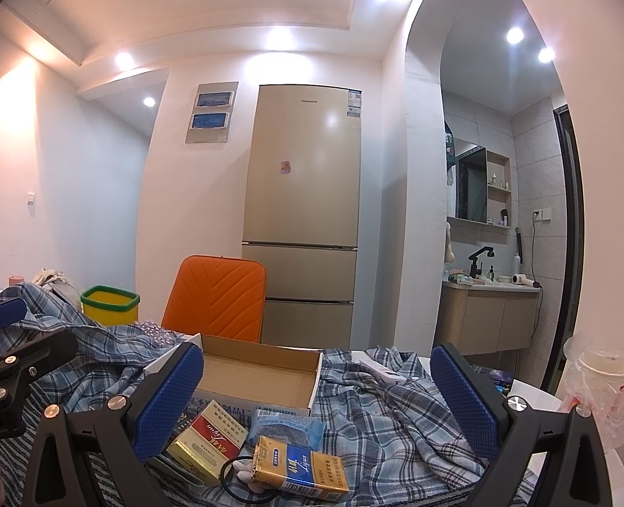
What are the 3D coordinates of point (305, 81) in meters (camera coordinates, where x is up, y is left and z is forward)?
(1.256, 0.053, 1.717)

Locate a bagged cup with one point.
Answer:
(603,375)

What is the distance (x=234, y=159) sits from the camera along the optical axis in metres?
1.711

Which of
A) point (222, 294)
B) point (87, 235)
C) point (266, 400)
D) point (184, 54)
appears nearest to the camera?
point (266, 400)

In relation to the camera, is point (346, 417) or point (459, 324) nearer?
point (346, 417)

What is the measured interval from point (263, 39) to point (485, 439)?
7.468 feet

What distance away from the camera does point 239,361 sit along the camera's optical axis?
47.0 cm

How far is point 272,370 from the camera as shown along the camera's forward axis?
0.455m

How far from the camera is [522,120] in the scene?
163.2 cm

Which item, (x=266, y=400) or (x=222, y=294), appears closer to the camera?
(x=266, y=400)

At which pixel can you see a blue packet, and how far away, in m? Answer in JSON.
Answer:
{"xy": [289, 428], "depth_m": 0.247}

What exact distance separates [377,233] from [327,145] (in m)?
0.746

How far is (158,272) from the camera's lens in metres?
1.709

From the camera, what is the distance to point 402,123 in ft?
4.503

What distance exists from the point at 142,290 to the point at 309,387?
5.868 ft

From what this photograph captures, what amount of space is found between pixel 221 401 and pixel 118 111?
3.448 meters

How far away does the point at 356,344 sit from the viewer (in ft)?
5.836

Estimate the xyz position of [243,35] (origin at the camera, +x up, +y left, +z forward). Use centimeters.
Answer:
(161.5, 51.2, 150.6)

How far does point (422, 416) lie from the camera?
11.51 inches
